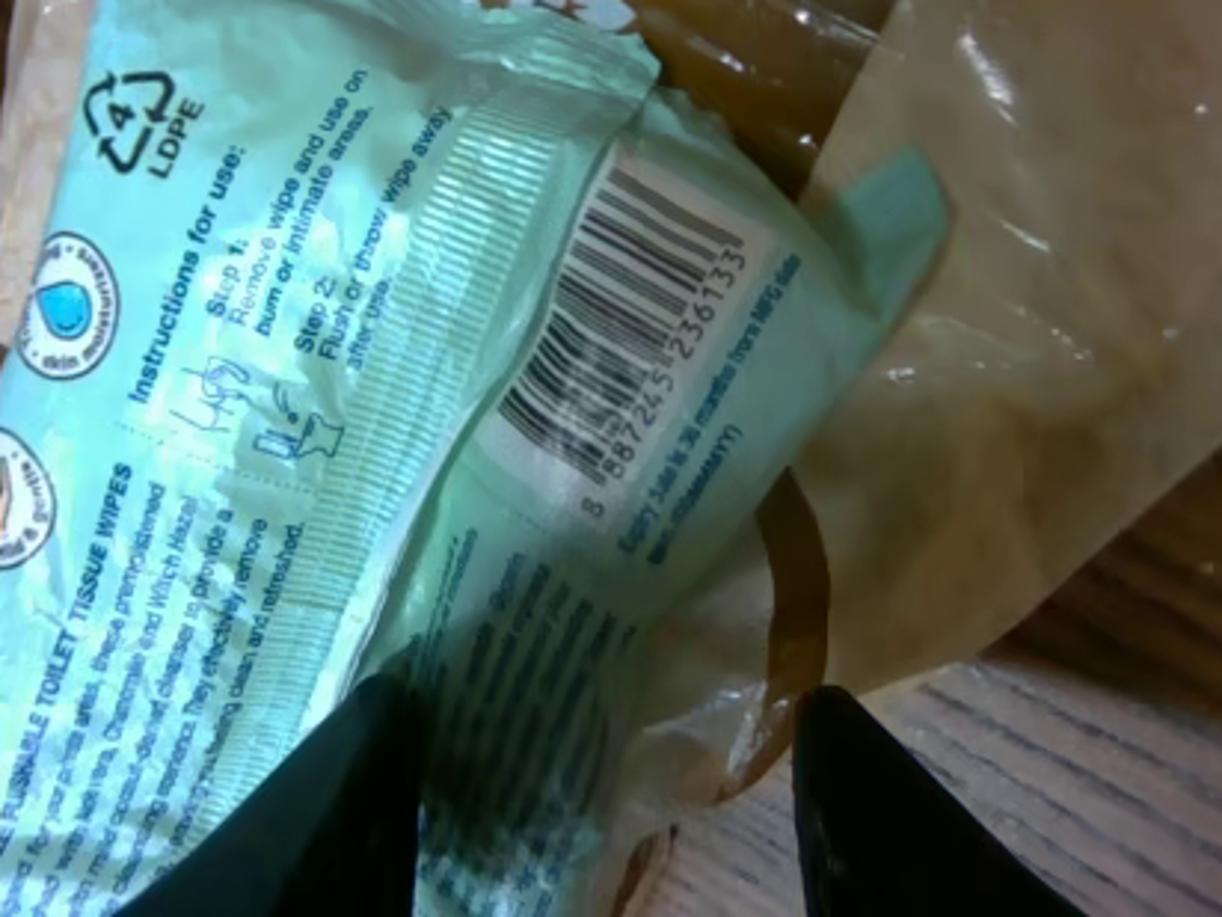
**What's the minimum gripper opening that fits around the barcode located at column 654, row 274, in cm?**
1.2

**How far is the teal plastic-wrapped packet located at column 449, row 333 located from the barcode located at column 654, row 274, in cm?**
1.7

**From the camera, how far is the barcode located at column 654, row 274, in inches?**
2.9

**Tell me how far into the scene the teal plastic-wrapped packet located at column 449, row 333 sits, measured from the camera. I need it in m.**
0.076

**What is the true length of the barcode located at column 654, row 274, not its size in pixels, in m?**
0.024

